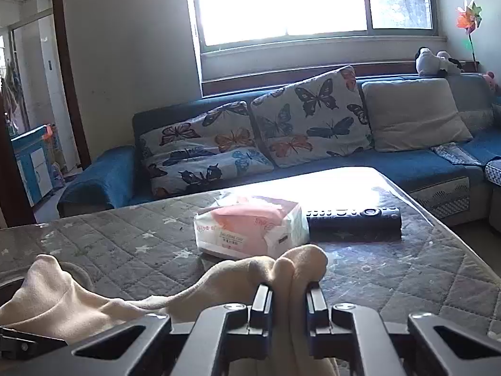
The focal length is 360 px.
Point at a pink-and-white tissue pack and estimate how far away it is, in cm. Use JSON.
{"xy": [243, 226], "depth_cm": 40.3}
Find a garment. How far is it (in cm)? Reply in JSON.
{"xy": [50, 304], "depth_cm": 20.7}
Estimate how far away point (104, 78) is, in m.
1.80
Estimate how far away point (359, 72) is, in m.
2.33
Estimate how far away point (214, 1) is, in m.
2.42
